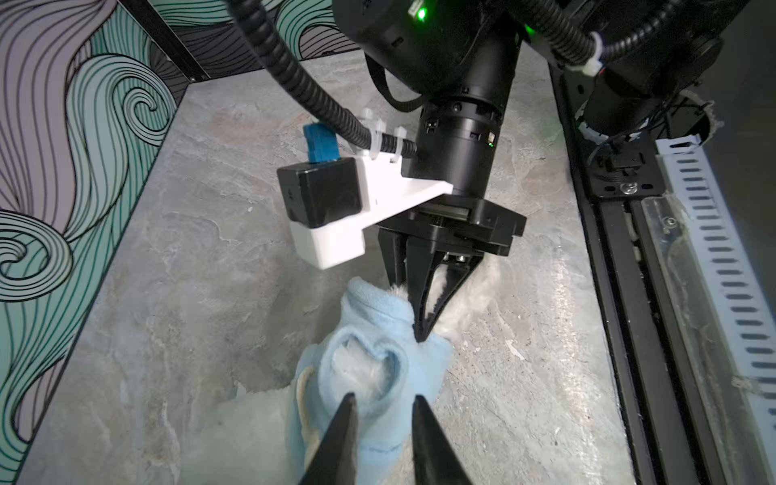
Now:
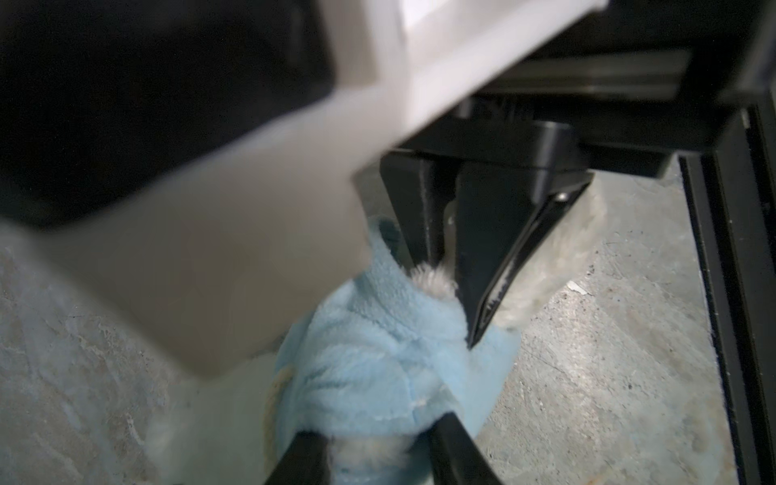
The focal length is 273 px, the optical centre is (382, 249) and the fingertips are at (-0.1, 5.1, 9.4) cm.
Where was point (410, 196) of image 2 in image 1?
[389, 248]
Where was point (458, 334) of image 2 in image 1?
[410, 317]
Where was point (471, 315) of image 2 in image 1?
[415, 310]
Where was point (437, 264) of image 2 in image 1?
[400, 285]
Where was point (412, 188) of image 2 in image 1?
[390, 244]
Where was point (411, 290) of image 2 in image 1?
[388, 295]
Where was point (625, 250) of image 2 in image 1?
[553, 331]
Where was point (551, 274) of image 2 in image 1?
[466, 306]
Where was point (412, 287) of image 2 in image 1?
[389, 294]
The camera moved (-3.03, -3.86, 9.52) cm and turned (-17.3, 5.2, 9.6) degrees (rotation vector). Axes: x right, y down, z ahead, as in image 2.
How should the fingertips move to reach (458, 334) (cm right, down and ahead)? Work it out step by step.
Same point in image 1: (410, 317)
Lens distortion: small
Corrected for the turn = (410, 317) rotated by (17.3, -5.2, -9.6) degrees = (388, 230)
Disparity in y = 230 − 334 = -104 px
Pixels from centre = 230 − 249 = -19 px
Depth = (focal length × move down − pixels from centre × move ahead) / disparity = (273 × (-3.86) − (-19) × 9.52) / (-104) = (-1053.78 − (-180.88)) / (-104) = -872.9 / (-104) = 8.4 cm
Right of the camera ≈ 2.3 cm
Down from the camera ≈ 2.4 cm
Offset = (right, down, depth) − fingertips = (2.3, 2.4, 8.4) − (-0.1, 5.1, 9.4) = (2.4, -2.7, -1.0) cm
Between the fingers? no
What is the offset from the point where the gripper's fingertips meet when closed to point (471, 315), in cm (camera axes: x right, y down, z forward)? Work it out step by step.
Same point in image 1: (415, 310)
Lens distortion: small
Corrected for the turn = (415, 310) rotated by (17.3, -5.2, -9.6) degrees = (392, 223)
Disparity in y = 223 − 315 = -92 px
Pixels from centre = 223 − 249 = -26 px
Depth = (focal length × move down − pixels from centre × move ahead) / disparity = (273 × (-3.86) − (-26) × 9.52) / (-92) = (-1053.78 − (-247.52)) / (-92) = -806.26 / (-92) = 8.8 cm
Right of the camera = (x − centre x) × depth / focal length = (471 − 382) × 8.8 / 273 = 2.9 cm
Down from the camera = (y − centre y) × depth / focal length = (315 − 249) × 8.8 / 273 = 2.1 cm
Offset = (right, down, depth) − fingertips = (2.9, 2.1, 8.8) − (-0.1, 5.1, 9.4) = (3.0, -3.0, -0.6) cm
Between the fingers? no
